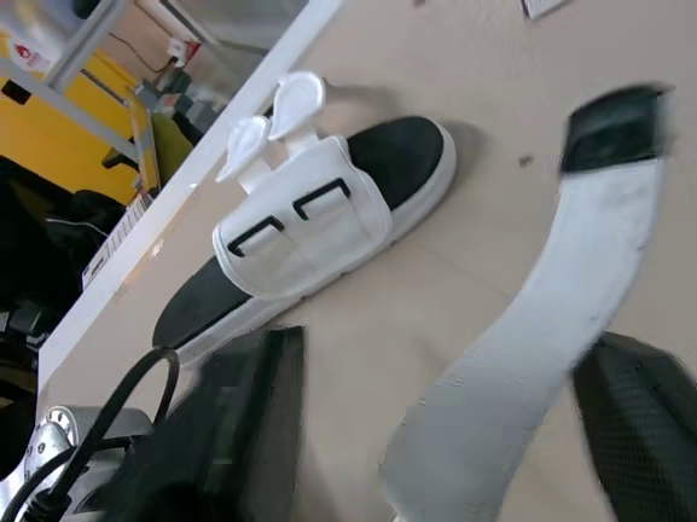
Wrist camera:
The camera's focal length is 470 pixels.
Question: Which fits the blank to make this false, closer to or farther from: 'the broad strap @ [315, 214] is ___ the camera than the white strap @ [454, 453]'?
[A] farther from [B] closer to
Answer: B

Question: With the camera turned upside down around its lens axis, which side of the broad strap @ [315, 214] would the white strap @ [454, 453] be on, right or left?
[A] right [B] left
Answer: B

Question: A laser rangefinder at the camera fires one pulse that strikes both the broad strap @ [315, 214] and the white strap @ [454, 453]. Does the reflection off the broad strap @ [315, 214] come back earlier?
[A] no [B] yes
Answer: A

